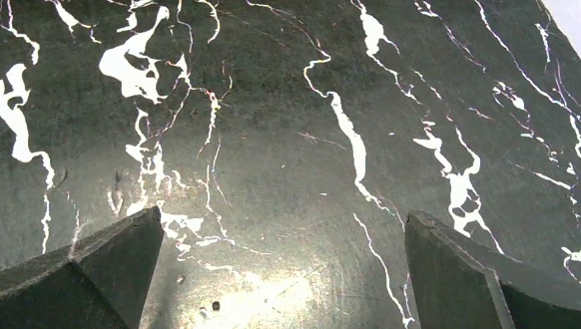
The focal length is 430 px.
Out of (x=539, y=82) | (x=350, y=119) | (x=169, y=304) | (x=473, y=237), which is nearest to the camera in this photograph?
(x=169, y=304)

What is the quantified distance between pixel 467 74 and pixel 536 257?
3.90 inches

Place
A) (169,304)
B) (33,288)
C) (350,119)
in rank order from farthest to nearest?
(350,119), (169,304), (33,288)

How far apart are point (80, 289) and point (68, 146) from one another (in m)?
0.11

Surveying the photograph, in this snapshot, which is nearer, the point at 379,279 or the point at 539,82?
the point at 379,279

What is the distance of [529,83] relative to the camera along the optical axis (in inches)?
8.99

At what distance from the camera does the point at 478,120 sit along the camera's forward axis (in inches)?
8.49

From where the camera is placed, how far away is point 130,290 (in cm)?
12.5

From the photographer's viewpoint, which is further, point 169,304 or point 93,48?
point 93,48

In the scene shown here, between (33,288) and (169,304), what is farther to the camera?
(169,304)

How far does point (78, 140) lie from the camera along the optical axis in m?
0.19

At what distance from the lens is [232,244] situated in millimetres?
179

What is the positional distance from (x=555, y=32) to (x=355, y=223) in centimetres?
17.3

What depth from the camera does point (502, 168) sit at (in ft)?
0.67

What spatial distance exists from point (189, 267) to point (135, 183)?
4.4cm

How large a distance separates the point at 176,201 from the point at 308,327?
0.07 meters

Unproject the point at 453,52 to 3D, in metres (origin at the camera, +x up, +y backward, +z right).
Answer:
(0.061, -0.233, 0.089)

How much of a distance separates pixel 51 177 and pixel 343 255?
12.8 centimetres

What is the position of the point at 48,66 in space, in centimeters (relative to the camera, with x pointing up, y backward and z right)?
(4.7, -20.7, -11.5)

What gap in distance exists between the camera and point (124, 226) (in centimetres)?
12.4

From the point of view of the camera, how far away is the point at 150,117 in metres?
0.20

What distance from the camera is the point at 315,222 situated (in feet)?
0.61

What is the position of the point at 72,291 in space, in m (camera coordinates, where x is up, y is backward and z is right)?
(-0.027, -0.093, -0.047)
